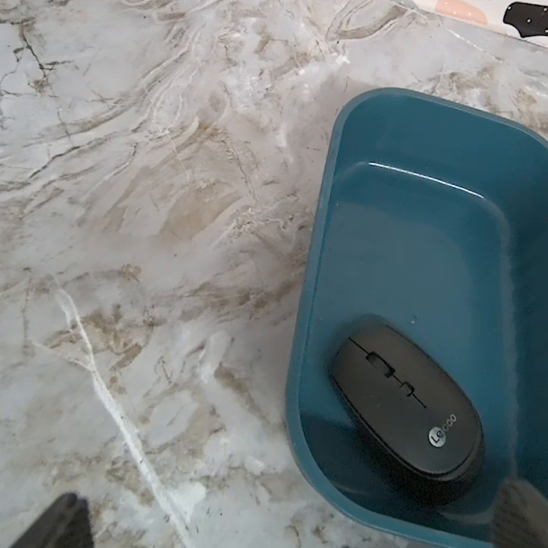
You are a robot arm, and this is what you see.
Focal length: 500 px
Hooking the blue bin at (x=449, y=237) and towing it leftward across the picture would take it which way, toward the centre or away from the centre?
toward the centre

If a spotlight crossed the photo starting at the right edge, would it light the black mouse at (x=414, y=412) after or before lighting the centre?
before

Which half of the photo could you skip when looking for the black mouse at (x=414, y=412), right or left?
left

